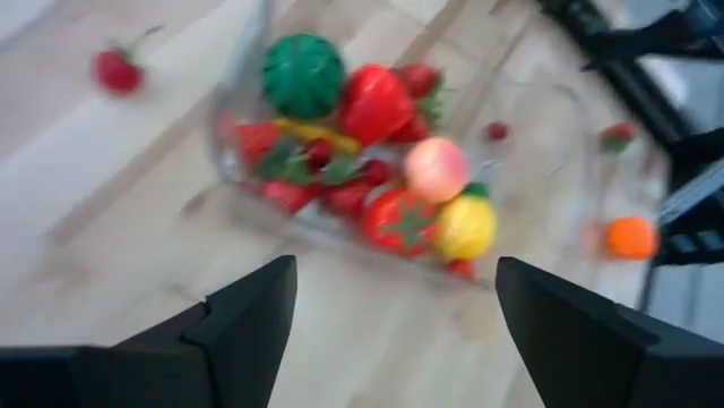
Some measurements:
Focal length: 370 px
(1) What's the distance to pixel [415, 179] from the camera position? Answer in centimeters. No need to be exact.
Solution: 29 cm
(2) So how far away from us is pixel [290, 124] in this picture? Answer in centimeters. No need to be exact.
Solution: 27 cm
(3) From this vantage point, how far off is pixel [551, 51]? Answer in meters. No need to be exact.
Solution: 0.47 m
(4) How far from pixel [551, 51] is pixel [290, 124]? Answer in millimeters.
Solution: 388 mm
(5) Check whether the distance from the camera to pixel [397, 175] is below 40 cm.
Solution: Yes
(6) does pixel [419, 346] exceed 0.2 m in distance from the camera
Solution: Yes
